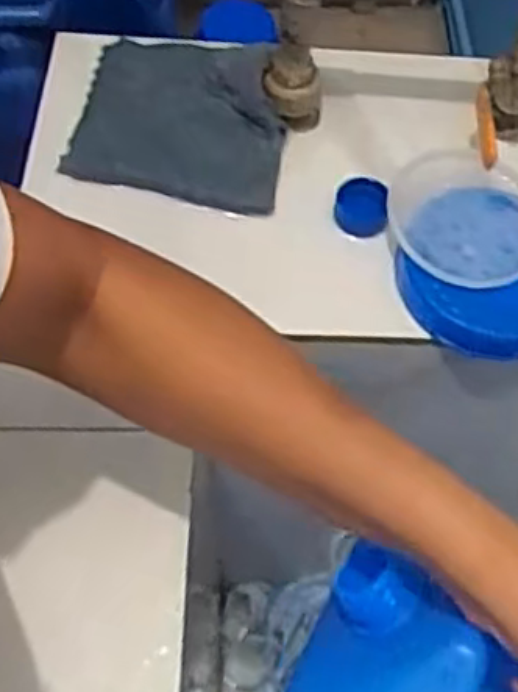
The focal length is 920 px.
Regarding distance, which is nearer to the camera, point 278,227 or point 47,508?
point 47,508

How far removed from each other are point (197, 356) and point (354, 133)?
1.137 ft

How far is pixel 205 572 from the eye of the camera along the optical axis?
88.0 cm

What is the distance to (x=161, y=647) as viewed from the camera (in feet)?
1.67

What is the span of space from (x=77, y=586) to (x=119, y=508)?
1.76 inches

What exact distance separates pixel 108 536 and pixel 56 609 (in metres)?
0.04

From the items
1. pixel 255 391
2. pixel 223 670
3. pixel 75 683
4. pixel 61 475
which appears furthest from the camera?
pixel 223 670

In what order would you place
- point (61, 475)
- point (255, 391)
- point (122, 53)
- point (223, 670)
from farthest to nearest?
1. point (223, 670)
2. point (122, 53)
3. point (61, 475)
4. point (255, 391)

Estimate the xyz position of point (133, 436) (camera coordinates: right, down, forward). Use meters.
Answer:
(-0.072, 0.050, 0.554)

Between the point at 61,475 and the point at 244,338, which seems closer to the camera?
the point at 244,338

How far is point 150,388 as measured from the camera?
415 mm

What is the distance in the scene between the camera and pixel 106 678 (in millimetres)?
498

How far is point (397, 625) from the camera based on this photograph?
0.43 meters

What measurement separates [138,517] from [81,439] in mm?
57

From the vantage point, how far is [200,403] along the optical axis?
410mm

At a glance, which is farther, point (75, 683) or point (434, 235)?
point (434, 235)

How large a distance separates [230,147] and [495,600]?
0.38 m

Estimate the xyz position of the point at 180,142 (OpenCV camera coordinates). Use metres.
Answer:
(-0.057, -0.147, 0.658)

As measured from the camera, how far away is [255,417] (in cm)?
40.3

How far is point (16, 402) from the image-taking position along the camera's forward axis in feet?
1.84

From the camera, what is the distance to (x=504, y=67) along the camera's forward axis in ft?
2.08

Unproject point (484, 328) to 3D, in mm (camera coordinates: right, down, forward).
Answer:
(142, -11, 579)

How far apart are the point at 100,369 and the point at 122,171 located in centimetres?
26.1
